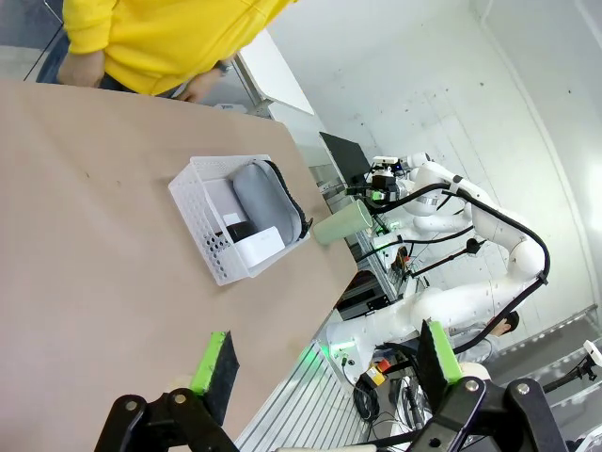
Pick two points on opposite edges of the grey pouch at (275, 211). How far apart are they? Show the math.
Physical span ≈ 18.4 cm
Edge pixels: (245, 166), (295, 240)
Span in the image = √((295 - 245)² + (240 - 166)²) = 89 px
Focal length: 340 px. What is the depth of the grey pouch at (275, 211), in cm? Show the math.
Depth = focal length × physical span / span in the image = 340 × 18.4 / 89 = 70.3 cm
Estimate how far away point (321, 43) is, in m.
2.416
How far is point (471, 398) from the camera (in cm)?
8.0
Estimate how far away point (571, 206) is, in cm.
231.2
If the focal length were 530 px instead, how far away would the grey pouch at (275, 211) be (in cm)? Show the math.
Depth = focal length × physical span / span in the image = 530 × 18.4 / 89 = 109.6 cm
